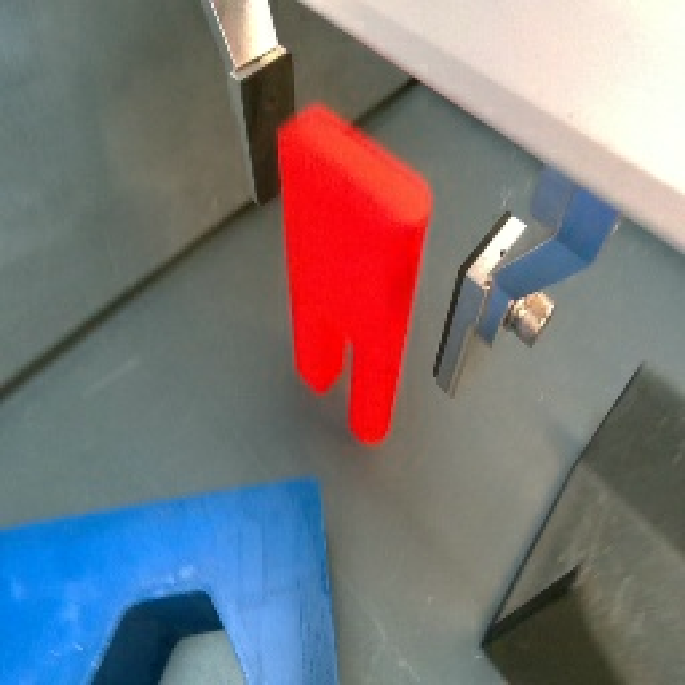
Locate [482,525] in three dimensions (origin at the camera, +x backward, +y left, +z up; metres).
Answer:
(-0.179, -0.064, -0.059)

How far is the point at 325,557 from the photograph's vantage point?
0.124 metres

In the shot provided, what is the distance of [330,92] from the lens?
0.930ft

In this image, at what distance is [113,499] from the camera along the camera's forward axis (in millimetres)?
181

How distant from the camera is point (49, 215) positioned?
0.667 ft

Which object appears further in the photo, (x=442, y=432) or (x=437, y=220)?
(x=437, y=220)

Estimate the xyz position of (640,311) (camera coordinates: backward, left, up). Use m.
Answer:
(-0.232, -0.172, 0.013)

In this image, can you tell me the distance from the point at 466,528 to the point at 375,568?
4.2 cm

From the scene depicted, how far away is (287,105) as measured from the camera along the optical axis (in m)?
0.135

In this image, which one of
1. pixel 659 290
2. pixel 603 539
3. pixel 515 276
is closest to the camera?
pixel 515 276

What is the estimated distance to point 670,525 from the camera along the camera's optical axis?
168 mm

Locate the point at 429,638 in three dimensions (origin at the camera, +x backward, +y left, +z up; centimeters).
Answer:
(-15.9, -3.6, -8.5)

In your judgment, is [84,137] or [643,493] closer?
[643,493]

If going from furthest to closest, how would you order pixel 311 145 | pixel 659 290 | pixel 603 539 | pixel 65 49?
pixel 659 290, pixel 65 49, pixel 603 539, pixel 311 145

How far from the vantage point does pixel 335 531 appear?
17.7 centimetres

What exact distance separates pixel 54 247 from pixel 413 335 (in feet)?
0.605

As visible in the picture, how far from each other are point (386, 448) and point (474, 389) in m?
0.052

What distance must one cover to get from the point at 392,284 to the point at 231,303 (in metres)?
0.128

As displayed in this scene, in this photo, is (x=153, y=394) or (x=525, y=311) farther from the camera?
(x=153, y=394)

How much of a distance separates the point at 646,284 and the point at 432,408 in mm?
148

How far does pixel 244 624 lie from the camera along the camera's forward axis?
11.6cm

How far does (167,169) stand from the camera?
23.1 centimetres
